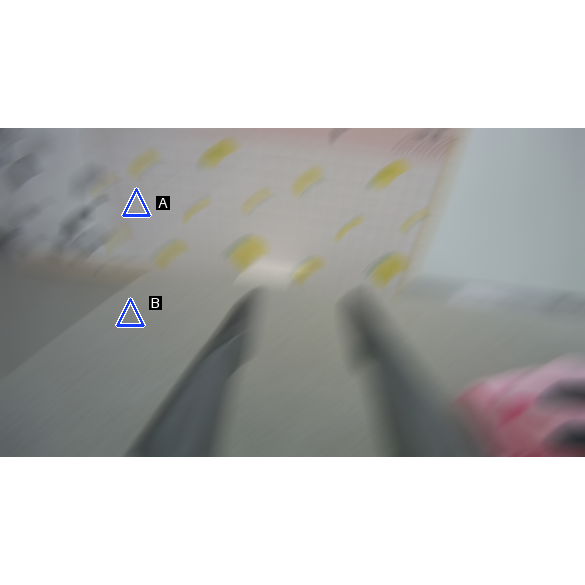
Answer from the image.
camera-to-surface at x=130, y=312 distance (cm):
32
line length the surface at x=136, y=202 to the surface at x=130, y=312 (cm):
74
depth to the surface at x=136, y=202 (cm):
86
